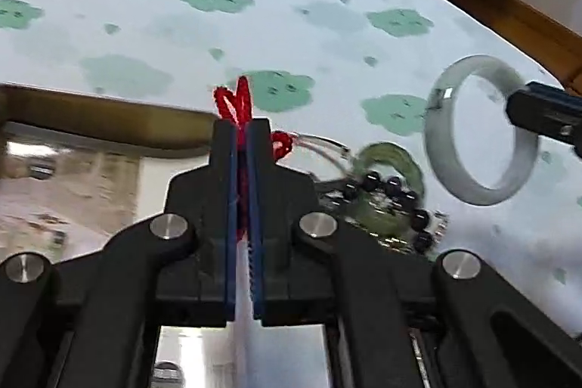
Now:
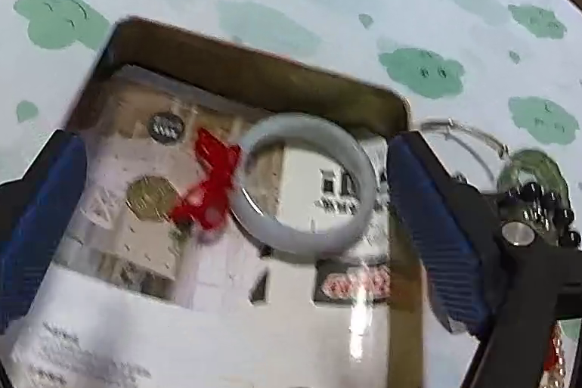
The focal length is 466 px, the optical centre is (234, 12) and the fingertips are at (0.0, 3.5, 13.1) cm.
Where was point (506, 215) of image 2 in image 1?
[336, 206]
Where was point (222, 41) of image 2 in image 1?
[71, 93]
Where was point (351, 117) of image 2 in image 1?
[189, 139]
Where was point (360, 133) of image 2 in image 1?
[201, 151]
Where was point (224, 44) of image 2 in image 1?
[74, 94]
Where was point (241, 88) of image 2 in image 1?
[96, 127]
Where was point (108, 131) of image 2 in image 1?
out of view
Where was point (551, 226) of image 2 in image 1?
[393, 210]
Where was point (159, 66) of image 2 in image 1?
[29, 120]
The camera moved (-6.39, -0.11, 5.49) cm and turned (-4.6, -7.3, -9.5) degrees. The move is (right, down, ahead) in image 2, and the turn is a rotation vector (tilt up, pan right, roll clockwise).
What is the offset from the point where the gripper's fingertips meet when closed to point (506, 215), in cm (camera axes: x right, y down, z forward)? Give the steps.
Match in image 1: (336, 206)
Lens distortion: too large to triangulate
Estimated depth: about 20.0 cm
Right of the camera: about 14.5 cm
Down from the camera: about 10.8 cm
From the fingertips = (right, down, depth) - fingertips = (14.5, 10.8, 20.0) - (0.0, 3.5, 13.1) = (14.5, 7.3, 6.9) cm
Would the fingertips close on that exact spot? no
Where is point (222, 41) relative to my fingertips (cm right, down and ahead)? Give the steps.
Match in image 1: (71, 93)
Lens distortion: too large to triangulate
Estimated depth: about 22.2 cm
Right of the camera = (x - centre x) * depth / focal length = (222 - 234) * 22.2 / 466 = -0.6 cm
Down from the camera = (y - centre y) * depth / focal length = (41 - 12) * 22.2 / 466 = 1.4 cm
From the fingertips = (right, down, depth) - fingertips = (-0.6, 1.4, 22.2) - (0.0, 3.5, 13.1) = (-0.6, -2.1, 9.1) cm
Would the fingertips close on that exact spot? no
